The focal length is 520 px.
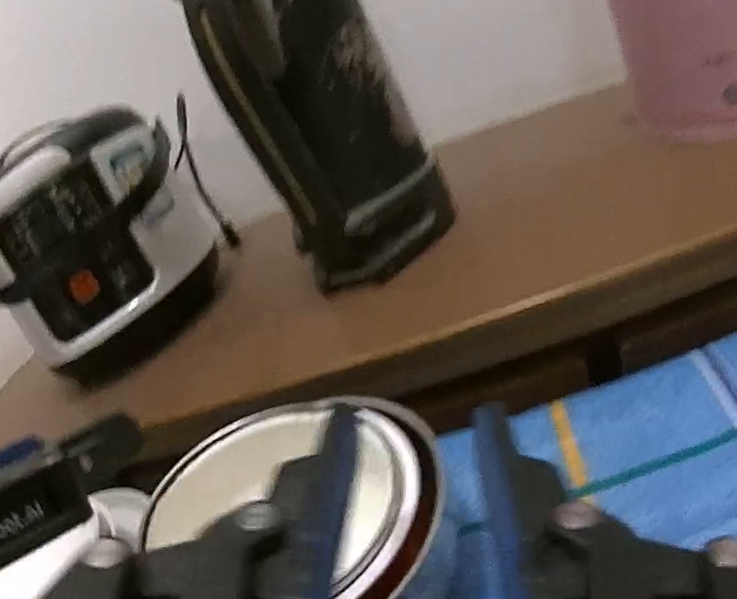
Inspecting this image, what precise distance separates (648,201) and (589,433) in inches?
5.87

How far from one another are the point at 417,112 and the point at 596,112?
21.5cm

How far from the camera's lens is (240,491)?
20.9 centimetres

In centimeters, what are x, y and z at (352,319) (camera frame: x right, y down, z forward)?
(-1.0, 1.2, 30.7)

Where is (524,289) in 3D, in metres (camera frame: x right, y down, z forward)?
(0.079, -0.005, 0.254)

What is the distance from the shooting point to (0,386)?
59.3 cm

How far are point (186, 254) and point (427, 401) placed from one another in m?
0.250

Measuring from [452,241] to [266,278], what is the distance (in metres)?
0.178

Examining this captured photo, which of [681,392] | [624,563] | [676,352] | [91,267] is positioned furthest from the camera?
[91,267]

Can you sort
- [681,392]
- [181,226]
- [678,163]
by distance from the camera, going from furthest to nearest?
[181,226]
[678,163]
[681,392]

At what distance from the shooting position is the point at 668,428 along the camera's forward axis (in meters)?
0.190

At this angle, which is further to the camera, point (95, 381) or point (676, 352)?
point (95, 381)

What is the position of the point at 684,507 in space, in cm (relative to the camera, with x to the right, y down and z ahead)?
(11.8, 8.0, 15.6)

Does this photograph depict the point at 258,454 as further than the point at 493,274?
No

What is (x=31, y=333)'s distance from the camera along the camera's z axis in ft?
1.239

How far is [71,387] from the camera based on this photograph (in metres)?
0.442

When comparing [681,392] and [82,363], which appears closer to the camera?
[681,392]

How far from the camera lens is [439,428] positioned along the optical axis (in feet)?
0.901

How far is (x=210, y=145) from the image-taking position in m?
0.623

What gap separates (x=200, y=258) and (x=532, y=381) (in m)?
0.299

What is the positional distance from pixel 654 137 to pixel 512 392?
23.6cm

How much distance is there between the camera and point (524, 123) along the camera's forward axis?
1.729 ft

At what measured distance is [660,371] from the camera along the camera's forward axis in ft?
0.723
